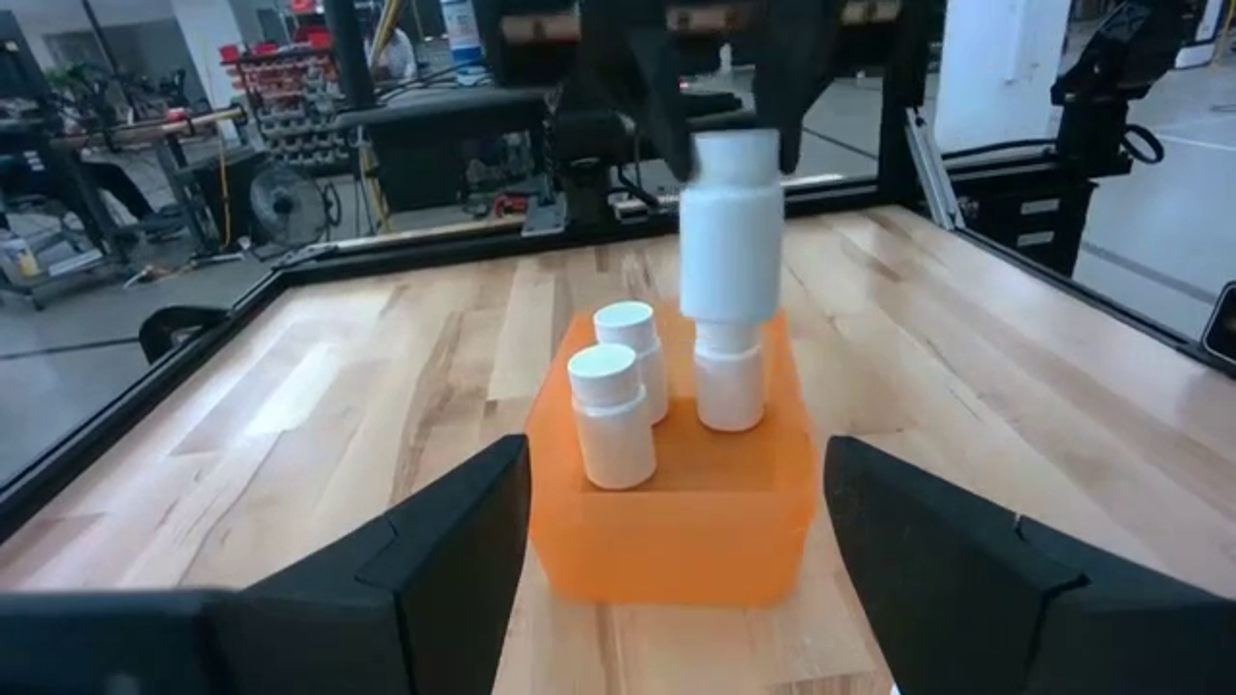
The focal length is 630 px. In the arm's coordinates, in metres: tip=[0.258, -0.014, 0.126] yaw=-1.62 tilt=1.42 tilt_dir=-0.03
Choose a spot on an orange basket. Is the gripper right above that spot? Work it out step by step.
Orange basket: at (674, 506)
Going straight down, the gripper lands: below the image
Offset right in the image ≈ -0.002 m
Offset up in the image ≈ 0.096 m
Image right, in the arm's axes = (cos(yaw), sin(yaw)) = (cos(-1.62), sin(-1.62)) = (-0.049, -0.999)
Image up, in the arm's axes = (-sin(yaw), cos(yaw)) = (0.999, -0.049)
Move = offset right · image right + offset up · image up = -0.002 · (-0.049, -0.999) + 0.096 · (0.999, -0.049) = (0.096, -0.003) m
Target = tip + move = (0.258, -0.014) + (0.096, -0.003) = (0.354, -0.017) m
Length of the move = √(0.096² + (-0.003)²) = 0.096 m
Lined up (within 0.02 m)? 0.096 ≥ 0.02, so no
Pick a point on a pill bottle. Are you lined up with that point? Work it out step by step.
Pill bottle: at (732, 246)
Going straight down, the gripper lands: below the image
Offset right in the image ≈ 0.028 m
Offset up in the image ≈ 0.127 m
Image right, in the arm's axes = (cos(yaw), sin(yaw)) = (cos(-1.62), sin(-1.62)) = (-0.049, -0.999)
Image up, in the arm's axes = (-sin(yaw), cos(yaw)) = (0.999, -0.049)
Move = offset right · image right + offset up · image up = 0.028 · (-0.049, -0.999) + 0.127 · (0.999, -0.049) = (0.126, -0.034) m
Target = tip + move = (0.258, -0.014) + (0.126, -0.034) = (0.384, -0.048) m
Length of the move = √(0.126² + (-0.034)²) = 0.131 m
Lined up (within 0.02 m)? 0.131 ≥ 0.02, so no
